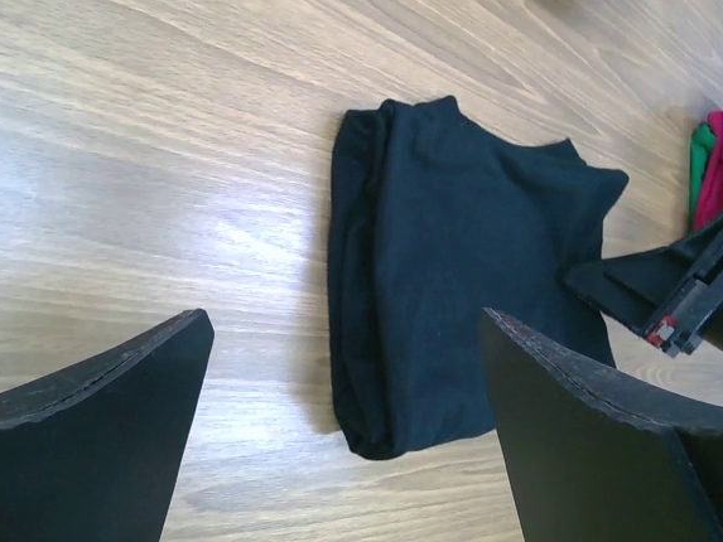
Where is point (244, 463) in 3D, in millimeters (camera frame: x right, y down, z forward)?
(-58, 96, 245)

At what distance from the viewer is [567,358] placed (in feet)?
0.33

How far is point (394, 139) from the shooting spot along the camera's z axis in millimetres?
268

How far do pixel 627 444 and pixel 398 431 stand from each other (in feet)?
0.64

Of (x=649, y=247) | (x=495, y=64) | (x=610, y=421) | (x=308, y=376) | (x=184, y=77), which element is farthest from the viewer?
(x=649, y=247)

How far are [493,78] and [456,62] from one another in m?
0.04

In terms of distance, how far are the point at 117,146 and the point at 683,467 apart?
0.733ft

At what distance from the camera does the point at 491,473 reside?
0.35m

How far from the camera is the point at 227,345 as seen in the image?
0.24 metres

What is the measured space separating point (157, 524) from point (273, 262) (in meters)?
0.15

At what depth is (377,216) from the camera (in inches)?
10.44

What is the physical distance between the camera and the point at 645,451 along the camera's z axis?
6.4 cm

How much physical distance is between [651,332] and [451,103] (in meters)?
0.20

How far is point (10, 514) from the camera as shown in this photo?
6.8 centimetres

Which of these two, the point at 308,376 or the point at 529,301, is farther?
the point at 529,301

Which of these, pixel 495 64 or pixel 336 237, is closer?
pixel 336 237

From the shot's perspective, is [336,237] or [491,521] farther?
[491,521]

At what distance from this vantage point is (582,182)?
1.160ft

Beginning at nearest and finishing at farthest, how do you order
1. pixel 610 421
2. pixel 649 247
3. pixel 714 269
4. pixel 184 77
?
pixel 610 421
pixel 184 77
pixel 714 269
pixel 649 247

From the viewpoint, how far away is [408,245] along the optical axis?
0.28 metres

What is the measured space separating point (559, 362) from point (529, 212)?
26.9 cm

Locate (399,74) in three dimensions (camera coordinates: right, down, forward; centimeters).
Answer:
(2.3, -12.0, 29.9)

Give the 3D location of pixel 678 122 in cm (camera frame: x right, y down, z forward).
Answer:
(33.7, -15.8, 51.8)
